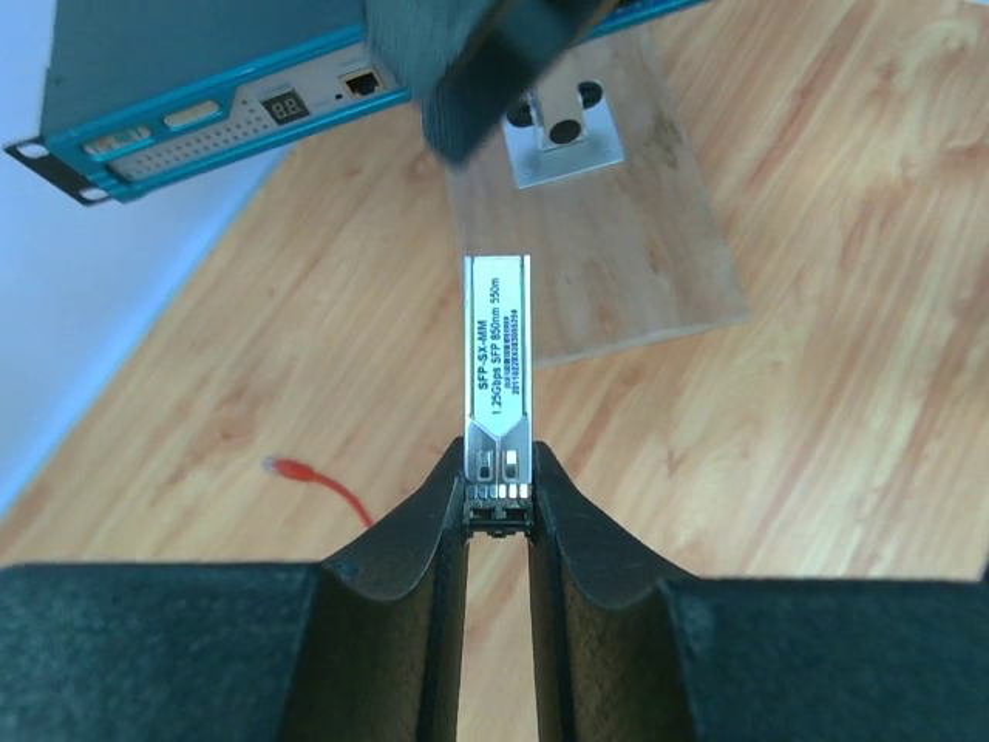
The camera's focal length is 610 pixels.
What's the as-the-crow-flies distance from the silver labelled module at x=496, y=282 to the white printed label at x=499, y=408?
2.5 cm
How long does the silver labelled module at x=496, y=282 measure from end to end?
5.3 cm
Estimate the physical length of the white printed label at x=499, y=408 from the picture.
3.4 cm
